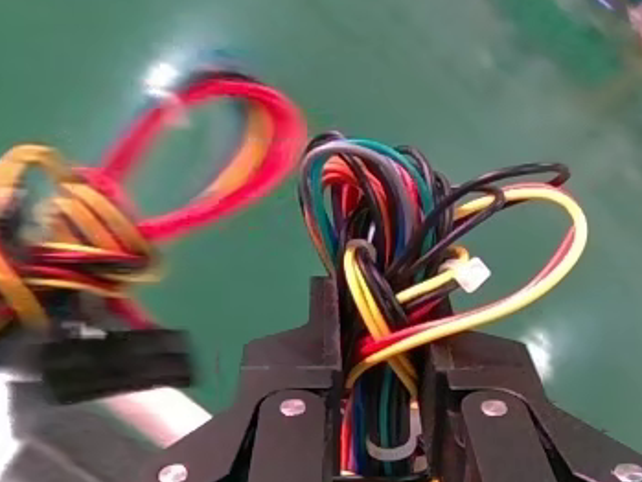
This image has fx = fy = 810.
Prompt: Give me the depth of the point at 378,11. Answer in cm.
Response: 234.9 cm.

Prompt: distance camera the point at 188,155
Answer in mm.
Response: Approximately 1629 mm.

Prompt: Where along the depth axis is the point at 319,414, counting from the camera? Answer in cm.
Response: Looks like 11.1 cm.

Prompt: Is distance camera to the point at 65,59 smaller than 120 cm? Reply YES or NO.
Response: NO

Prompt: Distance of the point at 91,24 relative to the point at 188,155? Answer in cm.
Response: Looks like 32.9 cm.

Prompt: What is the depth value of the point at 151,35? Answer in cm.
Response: Maybe 173.4 cm.

